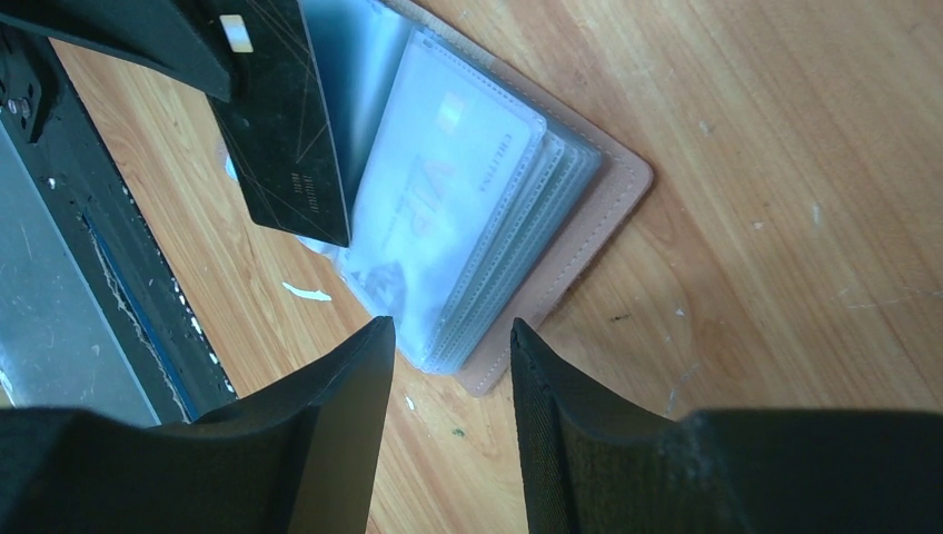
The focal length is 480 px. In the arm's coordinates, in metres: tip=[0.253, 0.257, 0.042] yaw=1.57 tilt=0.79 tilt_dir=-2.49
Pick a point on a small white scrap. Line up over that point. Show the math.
Small white scrap: at (316, 295)
Going straight down, the gripper lands at: (453, 323)
Offset right in the picture ≈ -0.091 m
Offset up in the picture ≈ -0.014 m (measured in the arm's xy plane; from this camera angle, the point appears above the landing spot)
Picture right, in the arm's axes = (cos(yaw), sin(yaw)) = (cos(1.57), sin(1.57)) = (0.001, 1.000)
Picture up, in the arm's axes = (-sin(yaw), cos(yaw)) = (-1.000, 0.001)
Move = offset right · picture right + offset up · picture up = -0.091 · (0.001, 1.000) + (-0.014) · (-1.000, 0.001) = (0.014, -0.091) m
New position = tip + move = (0.253, 0.257) + (0.014, -0.091) = (0.267, 0.166) m
Length of the move = √(0.014² + (-0.091)²) = 0.092 m
Lined up to begin with (within 0.02 m)? 0.092 ≥ 0.02, so no
